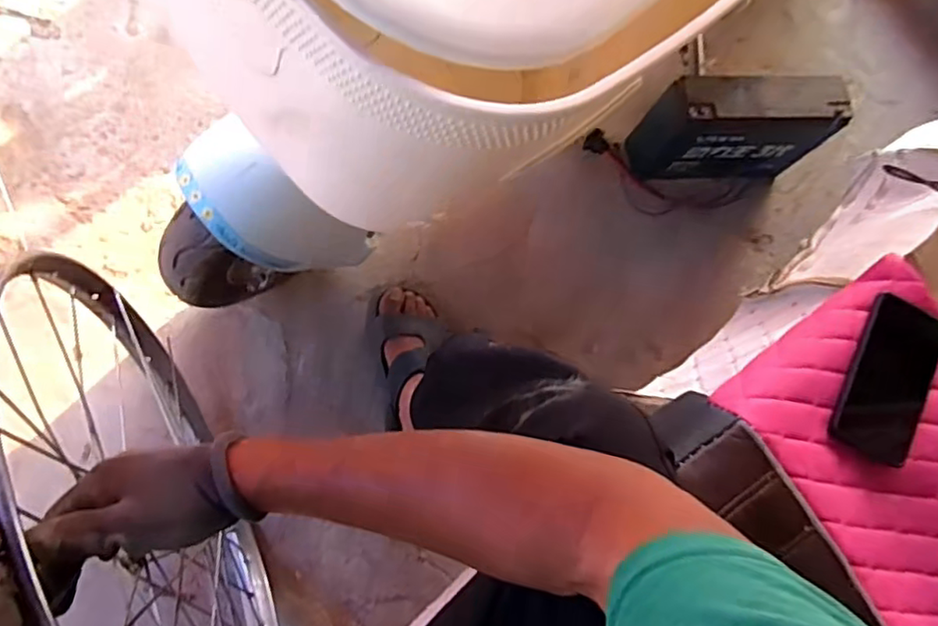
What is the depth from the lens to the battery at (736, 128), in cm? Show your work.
Opposite edges: (634, 126), (847, 123)
Actual size across the view ~ 31.9 cm
Size in pixels = sqrt((847 - 634)**2 + (126 - 123)**2) = 213 px
Focal length ~ 620 px
Depth = focal length * actual size / size in pixels = 620 * 31.9 / 213 = 92.9 cm
